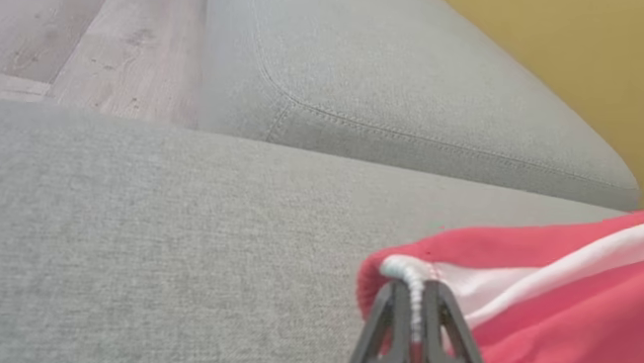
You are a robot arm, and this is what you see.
the surface at (72, 282) depth estimate: 16.2 centimetres.
the surface at (218, 189) range from camera: 23.5 centimetres.
greater camera distance (the surface at (282, 75), the surface at (607, 104)): The surface at (607, 104).
